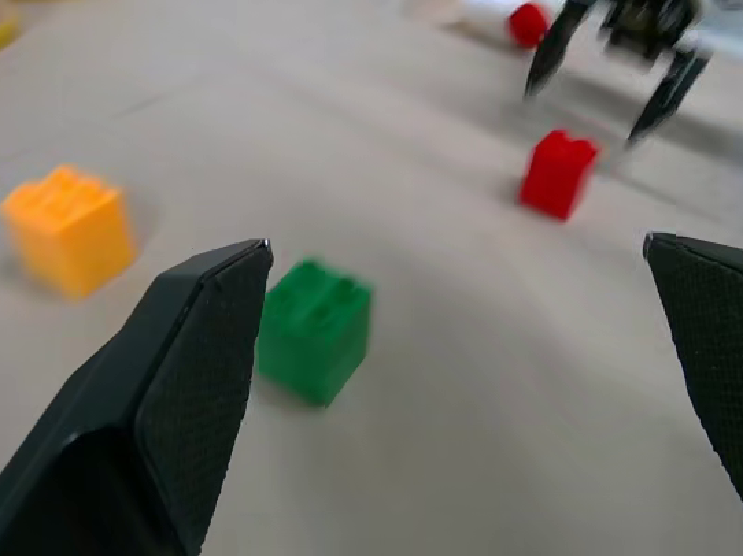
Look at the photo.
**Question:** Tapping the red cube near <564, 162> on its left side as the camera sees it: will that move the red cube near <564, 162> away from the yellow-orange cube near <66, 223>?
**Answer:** yes

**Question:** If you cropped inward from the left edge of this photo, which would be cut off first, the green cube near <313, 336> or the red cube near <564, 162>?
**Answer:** the green cube

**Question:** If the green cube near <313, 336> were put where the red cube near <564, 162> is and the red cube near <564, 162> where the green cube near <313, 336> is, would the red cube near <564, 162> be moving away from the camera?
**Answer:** no

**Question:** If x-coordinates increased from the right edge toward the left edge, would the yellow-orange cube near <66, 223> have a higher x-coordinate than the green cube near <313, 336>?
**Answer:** yes

